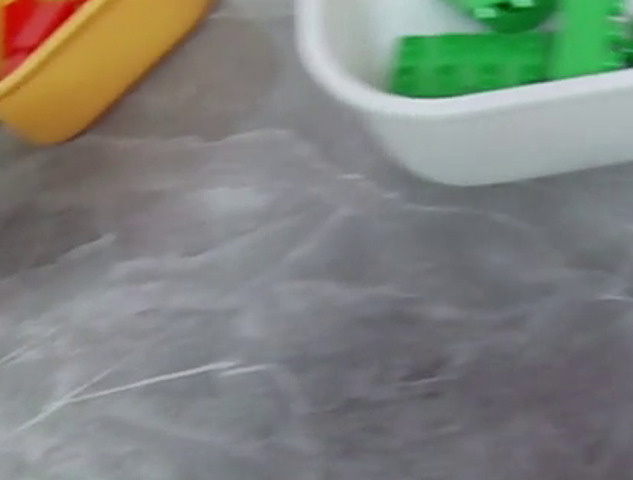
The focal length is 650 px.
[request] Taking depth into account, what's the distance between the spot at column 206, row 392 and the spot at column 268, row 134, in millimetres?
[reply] 115
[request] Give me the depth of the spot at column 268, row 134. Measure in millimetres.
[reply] 282
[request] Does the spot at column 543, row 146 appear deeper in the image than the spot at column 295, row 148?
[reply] No.
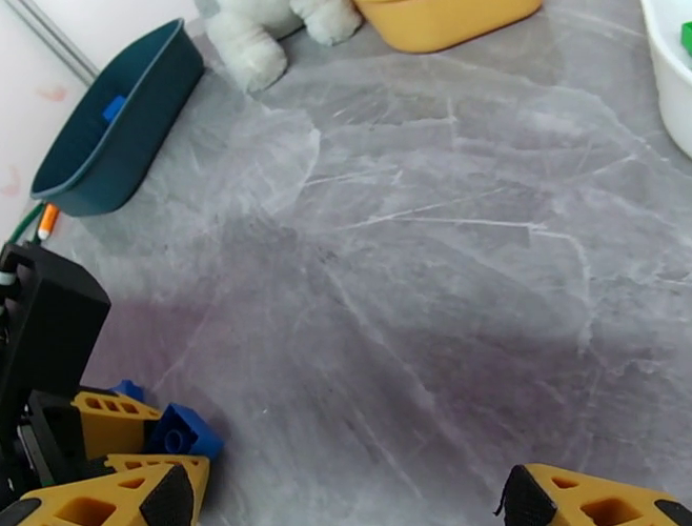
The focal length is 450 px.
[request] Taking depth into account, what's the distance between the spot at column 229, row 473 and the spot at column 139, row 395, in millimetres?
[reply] 92
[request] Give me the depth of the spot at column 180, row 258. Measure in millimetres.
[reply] 306
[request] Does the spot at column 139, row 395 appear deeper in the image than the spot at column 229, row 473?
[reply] Yes.
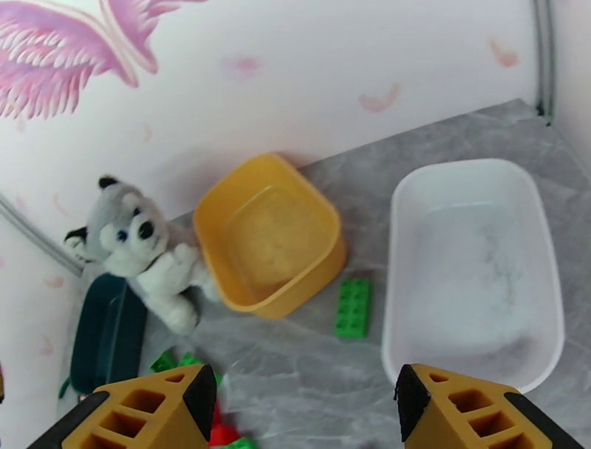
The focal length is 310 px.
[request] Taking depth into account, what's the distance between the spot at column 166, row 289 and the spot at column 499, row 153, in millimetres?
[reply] 495
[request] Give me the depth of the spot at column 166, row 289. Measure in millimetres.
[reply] 380
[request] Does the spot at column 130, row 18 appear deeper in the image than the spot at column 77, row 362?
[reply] No.
